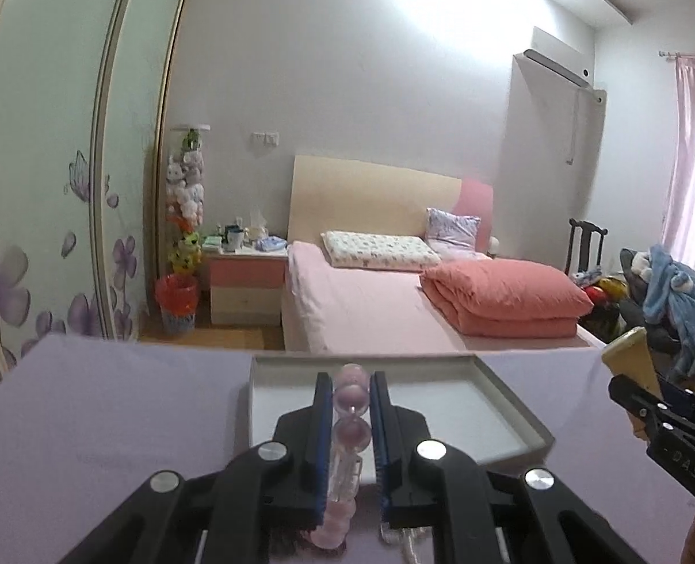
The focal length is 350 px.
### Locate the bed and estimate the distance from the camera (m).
(x=382, y=302), 1.58 m

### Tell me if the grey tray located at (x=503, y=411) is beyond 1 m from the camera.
no

